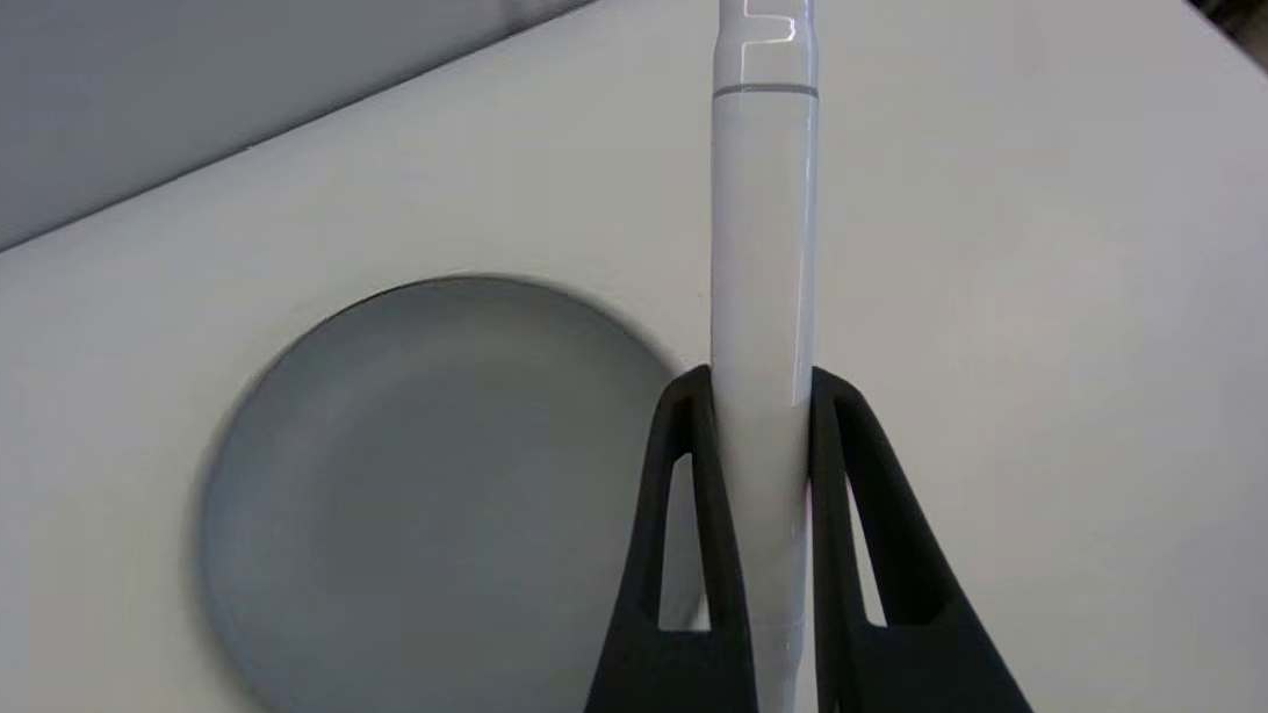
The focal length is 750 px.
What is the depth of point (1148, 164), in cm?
44.1
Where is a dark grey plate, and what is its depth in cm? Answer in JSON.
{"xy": [419, 521], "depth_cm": 33.9}
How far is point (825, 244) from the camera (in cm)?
41.1
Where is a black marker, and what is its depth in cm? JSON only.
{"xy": [763, 292], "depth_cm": 10.9}
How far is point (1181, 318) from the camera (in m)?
0.401
